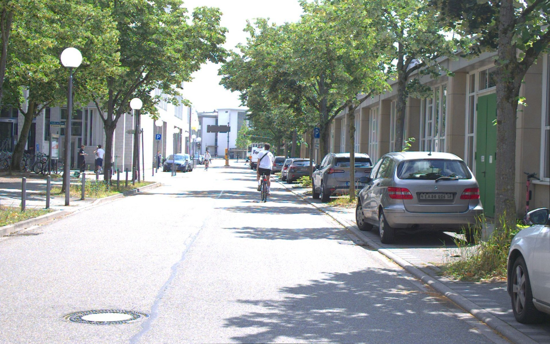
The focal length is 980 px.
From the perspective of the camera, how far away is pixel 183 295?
401 inches

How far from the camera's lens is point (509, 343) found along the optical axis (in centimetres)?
809

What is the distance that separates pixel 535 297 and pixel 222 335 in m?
2.86

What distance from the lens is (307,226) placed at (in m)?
20.8

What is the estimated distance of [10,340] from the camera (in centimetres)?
762

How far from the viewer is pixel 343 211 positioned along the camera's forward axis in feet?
85.3

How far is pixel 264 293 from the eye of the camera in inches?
419

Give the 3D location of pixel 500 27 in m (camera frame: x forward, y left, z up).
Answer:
(14.39, -3.32, 2.05)

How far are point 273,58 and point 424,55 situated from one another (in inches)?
693

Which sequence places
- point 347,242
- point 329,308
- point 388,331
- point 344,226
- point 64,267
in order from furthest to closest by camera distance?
1. point 344,226
2. point 347,242
3. point 64,267
4. point 329,308
5. point 388,331

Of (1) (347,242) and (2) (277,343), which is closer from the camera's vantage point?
(2) (277,343)

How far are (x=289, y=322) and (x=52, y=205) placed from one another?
15972mm

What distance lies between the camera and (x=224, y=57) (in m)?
40.3

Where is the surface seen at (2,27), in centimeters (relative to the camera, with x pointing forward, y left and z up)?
(2069, 571, 295)

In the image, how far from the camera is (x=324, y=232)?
1947 centimetres

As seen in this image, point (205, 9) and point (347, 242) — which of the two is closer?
point (347, 242)

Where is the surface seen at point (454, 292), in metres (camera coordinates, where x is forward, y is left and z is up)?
(10.90, -2.01, -1.37)

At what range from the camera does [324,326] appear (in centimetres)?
869

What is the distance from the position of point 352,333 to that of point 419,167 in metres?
9.03

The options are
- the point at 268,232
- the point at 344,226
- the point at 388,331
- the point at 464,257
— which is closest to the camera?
the point at 388,331

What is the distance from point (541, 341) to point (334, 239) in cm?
993

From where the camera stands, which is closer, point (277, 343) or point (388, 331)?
point (277, 343)

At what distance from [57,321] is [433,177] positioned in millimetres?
9555
